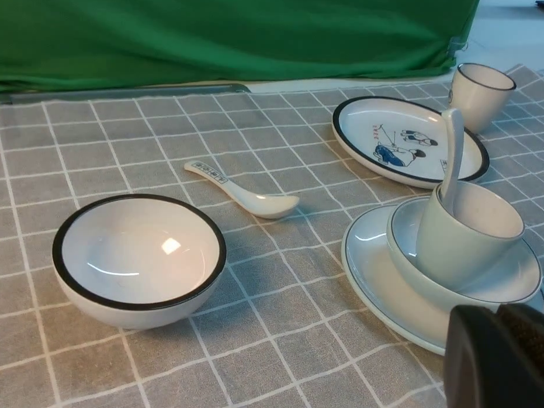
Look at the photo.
Along the optical axis, what's the offset from the spot at pixel 177,396 to the spot at pixel 244,293? Report lengths in metres.
=> 0.077 m.
How far are the spot at pixel 377,380 and the spot at pixel 478,259 from each other? Report lengths in metres.
=> 0.119 m.
Is the spot at pixel 352,23 less than 1.8 m from the camera? (yes/no)
=> Yes.
Is the separation between the spot at pixel 478,259 and the camera under 0.2 m? (yes/no)
=> No.
Of the spot at pixel 377,380 and the spot at pixel 9,218, which has the smaller depth?
=> The spot at pixel 377,380.
Estimate depth: the spot at pixel 274,113. Report lengths in metres.
=> 0.657 m.
